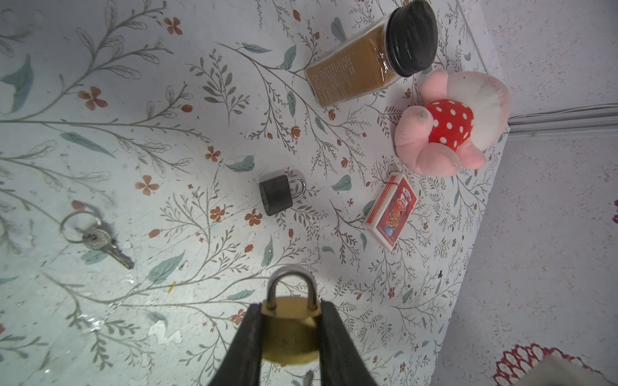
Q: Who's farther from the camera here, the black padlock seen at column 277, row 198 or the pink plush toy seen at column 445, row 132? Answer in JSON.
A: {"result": "pink plush toy"}
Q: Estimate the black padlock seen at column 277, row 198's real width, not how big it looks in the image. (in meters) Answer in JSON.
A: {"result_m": 0.032}
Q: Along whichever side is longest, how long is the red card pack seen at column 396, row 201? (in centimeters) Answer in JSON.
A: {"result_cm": 9.2}
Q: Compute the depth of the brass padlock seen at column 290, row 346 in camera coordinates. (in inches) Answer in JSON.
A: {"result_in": 2.8}
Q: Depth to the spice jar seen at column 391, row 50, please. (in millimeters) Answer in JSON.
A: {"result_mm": 149}
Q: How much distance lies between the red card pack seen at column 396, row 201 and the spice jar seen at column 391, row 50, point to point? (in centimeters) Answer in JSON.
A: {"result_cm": 19.9}
